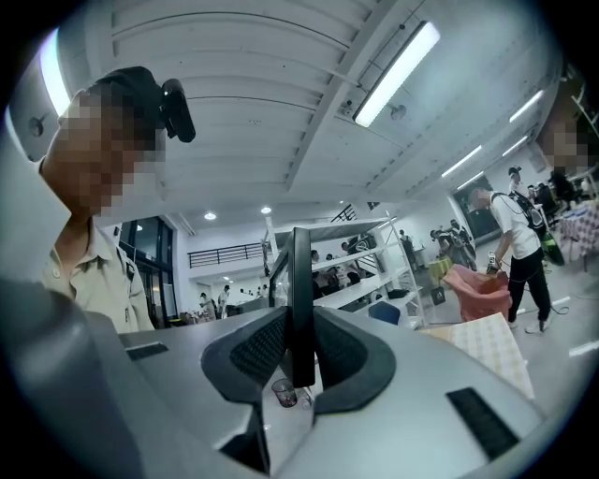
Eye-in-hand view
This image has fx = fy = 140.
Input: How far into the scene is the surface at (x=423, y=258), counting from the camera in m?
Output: I'd estimate 4.27 meters.
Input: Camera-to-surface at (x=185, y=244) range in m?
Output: I'd say 6.10 meters.
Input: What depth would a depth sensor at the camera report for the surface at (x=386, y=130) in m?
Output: Estimated at 1.59 meters.
